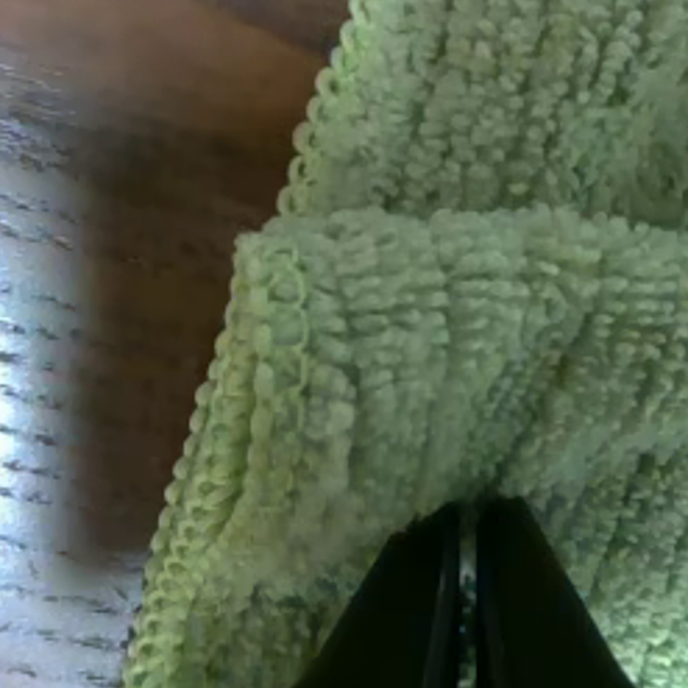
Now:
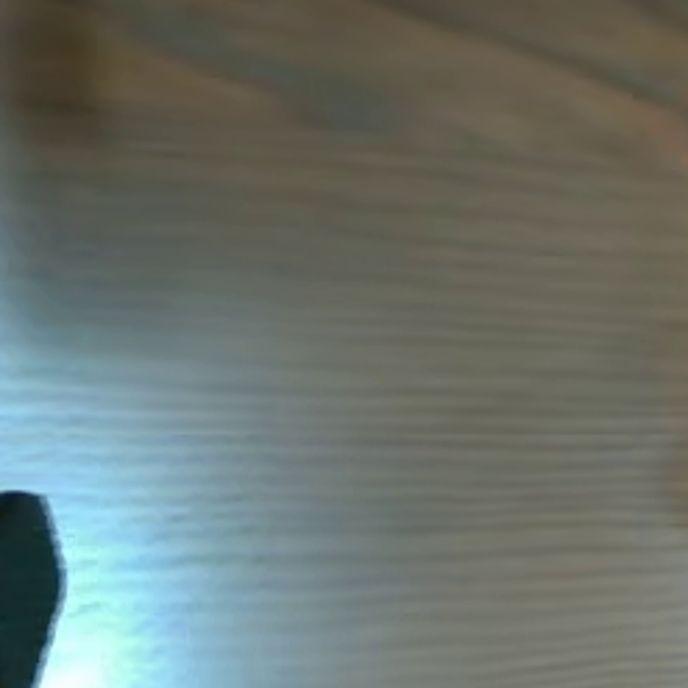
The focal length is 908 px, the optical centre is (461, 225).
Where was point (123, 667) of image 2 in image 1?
out of view
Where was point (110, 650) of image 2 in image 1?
out of view
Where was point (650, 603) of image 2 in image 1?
out of view
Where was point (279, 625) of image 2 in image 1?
out of view
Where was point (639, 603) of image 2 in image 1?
out of view
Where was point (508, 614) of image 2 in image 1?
out of view
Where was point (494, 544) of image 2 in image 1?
out of view
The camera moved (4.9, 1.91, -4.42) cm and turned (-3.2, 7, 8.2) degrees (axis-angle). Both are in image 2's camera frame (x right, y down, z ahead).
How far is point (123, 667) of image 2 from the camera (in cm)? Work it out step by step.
Match in image 1: out of view, so can't triangulate
Depth by eye: about 16.0 cm
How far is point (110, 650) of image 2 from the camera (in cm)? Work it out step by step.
Match in image 1: out of view, so can't triangulate
Depth by eye: about 15.8 cm
